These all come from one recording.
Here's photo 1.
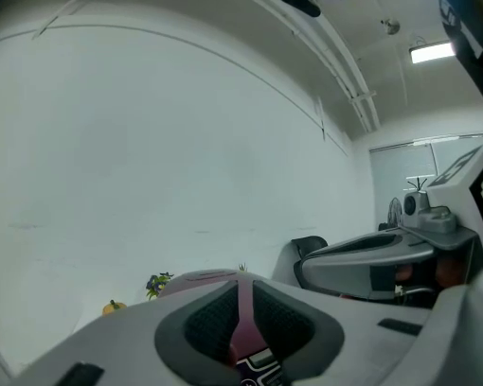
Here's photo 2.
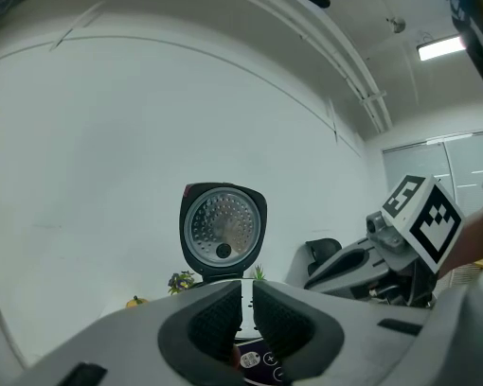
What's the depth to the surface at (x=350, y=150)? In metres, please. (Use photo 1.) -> 2.16
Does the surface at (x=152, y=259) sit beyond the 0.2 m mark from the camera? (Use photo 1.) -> Yes.
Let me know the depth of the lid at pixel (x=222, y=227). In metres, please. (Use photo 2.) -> 0.40
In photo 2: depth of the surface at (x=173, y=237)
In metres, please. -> 0.53
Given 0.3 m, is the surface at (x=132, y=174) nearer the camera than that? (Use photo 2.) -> No.
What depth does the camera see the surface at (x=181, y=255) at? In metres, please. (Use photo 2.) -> 0.53
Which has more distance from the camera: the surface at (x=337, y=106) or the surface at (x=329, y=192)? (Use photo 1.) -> surface at (x=337, y=106)
